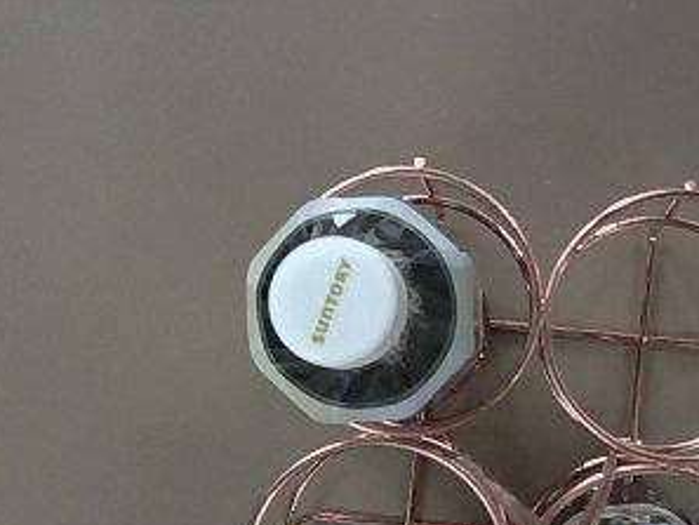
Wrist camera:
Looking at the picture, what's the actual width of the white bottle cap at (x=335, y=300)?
3.0 cm
